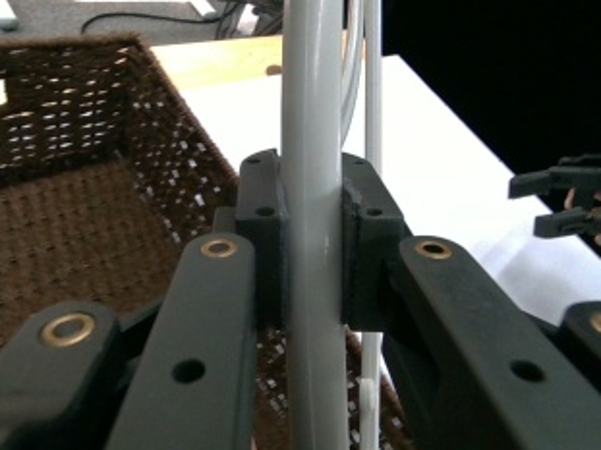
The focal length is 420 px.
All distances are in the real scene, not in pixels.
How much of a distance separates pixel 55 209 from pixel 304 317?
301mm

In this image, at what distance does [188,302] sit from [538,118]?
2.726ft

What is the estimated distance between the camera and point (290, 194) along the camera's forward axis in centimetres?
9.4

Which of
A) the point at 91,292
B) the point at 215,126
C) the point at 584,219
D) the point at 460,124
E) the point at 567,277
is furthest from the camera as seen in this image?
the point at 460,124

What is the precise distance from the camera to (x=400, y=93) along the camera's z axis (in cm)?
67.3

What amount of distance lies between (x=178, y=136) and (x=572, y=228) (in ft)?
1.134

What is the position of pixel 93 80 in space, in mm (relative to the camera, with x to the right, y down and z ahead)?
(-156, -109, 307)

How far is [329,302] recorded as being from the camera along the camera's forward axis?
3.69 inches

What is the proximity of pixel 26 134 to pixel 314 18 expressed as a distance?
0.998ft

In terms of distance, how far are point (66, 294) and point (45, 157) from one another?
124mm

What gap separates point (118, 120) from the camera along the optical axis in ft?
1.159

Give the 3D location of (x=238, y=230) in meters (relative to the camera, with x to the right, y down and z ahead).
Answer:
(-0.013, 0.001, 0.086)

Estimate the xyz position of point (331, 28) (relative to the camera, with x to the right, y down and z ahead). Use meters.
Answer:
(0.007, -0.043, 0.091)

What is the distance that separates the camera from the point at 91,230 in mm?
323

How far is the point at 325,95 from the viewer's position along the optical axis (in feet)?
0.302

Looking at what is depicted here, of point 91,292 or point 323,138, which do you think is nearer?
point 323,138

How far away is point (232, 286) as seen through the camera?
0.069m

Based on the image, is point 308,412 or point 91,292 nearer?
point 308,412

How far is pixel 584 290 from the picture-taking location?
0.566 meters

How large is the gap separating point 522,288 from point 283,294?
509mm

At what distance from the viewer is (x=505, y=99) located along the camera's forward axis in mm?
779

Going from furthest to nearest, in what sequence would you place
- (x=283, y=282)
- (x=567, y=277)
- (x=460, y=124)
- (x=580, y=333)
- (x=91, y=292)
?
(x=460, y=124) > (x=567, y=277) > (x=91, y=292) > (x=283, y=282) > (x=580, y=333)

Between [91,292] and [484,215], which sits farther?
[484,215]
